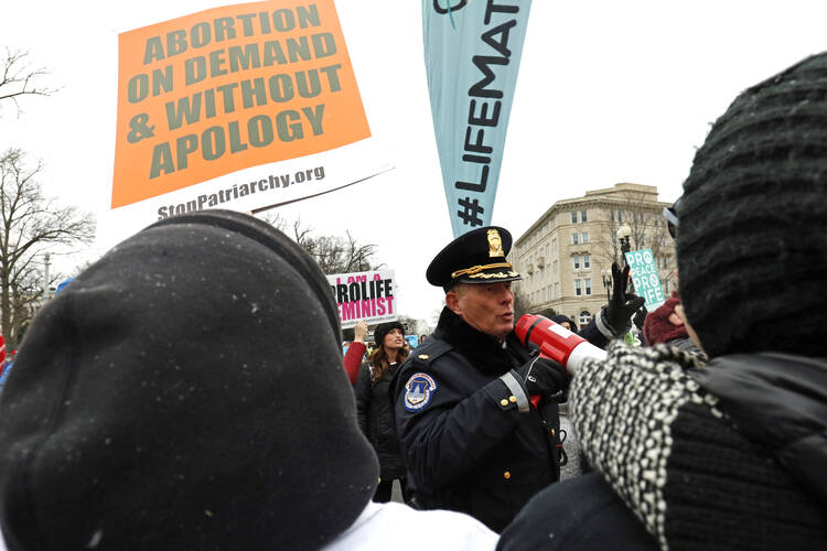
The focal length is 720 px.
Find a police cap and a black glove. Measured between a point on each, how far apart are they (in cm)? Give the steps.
Police cap: pixel (473, 259), depth ≈ 237.2 cm
Black glove: pixel (621, 303), depth ≈ 241.1 cm
Offset across the image ≈ 52.2 cm
Depth offset = 241.1 - 237.2 = 3.9 cm
Total distance = sqrt(offset across the image^2 + depth offset^2) = sqrt(52.2^2 + 3.9^2) = 52.3 cm
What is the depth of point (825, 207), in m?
0.87
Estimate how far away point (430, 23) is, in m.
2.53
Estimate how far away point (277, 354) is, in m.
0.93
